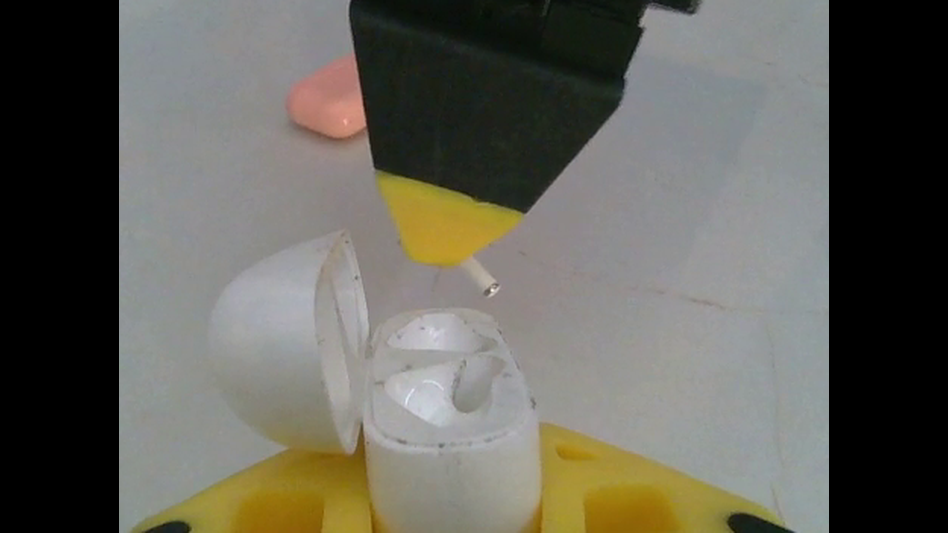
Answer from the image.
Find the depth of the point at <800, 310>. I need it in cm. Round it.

25 cm

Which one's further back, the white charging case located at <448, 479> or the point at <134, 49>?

The point at <134, 49>

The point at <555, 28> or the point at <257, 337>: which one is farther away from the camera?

The point at <555, 28>

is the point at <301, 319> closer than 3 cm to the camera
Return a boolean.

False

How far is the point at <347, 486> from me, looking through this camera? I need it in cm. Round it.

7 cm

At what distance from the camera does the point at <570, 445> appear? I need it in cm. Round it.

8 cm

